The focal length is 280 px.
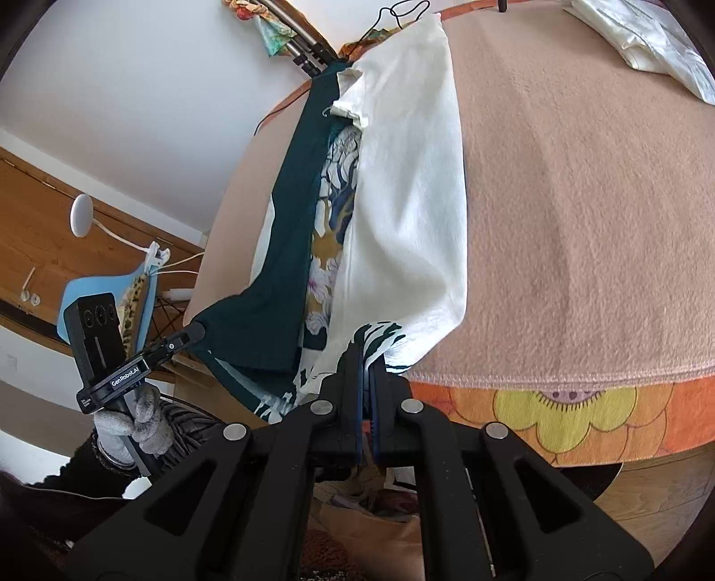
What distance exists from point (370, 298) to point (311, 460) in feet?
0.381

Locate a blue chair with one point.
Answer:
[107,286]

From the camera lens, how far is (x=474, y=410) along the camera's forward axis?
0.129 m

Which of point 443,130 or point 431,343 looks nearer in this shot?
point 431,343

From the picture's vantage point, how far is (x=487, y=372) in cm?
13.0

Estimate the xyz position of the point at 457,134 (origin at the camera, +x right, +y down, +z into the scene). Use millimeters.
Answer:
(77, -117, 177)

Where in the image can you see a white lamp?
(82,221)

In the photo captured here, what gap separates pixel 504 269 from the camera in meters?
0.141

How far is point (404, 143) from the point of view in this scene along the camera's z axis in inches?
8.00

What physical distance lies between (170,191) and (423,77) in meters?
1.325

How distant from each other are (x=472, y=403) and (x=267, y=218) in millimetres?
291

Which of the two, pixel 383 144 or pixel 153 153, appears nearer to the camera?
pixel 383 144

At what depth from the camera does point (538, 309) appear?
0.122 meters

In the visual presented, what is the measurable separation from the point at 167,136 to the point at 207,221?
0.691m

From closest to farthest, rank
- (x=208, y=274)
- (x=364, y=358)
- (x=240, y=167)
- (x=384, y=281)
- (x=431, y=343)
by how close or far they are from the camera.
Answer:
(x=364, y=358) < (x=431, y=343) < (x=384, y=281) < (x=208, y=274) < (x=240, y=167)

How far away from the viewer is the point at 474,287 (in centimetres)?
15.0

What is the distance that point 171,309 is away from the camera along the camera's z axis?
0.825 metres

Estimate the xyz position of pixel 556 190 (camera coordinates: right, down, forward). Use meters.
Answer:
(0.123, -0.059, 0.128)

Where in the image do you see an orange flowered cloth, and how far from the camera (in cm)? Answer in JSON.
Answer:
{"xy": [559, 416], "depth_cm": 9.9}

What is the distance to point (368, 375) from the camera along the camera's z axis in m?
0.098
